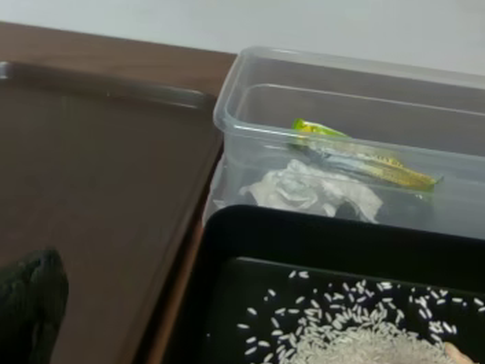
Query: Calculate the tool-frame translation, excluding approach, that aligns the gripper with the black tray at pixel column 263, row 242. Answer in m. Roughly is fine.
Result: Left: 0.01m, down: 0.13m.
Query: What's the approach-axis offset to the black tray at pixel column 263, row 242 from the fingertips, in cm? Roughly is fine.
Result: Approximately 17cm.
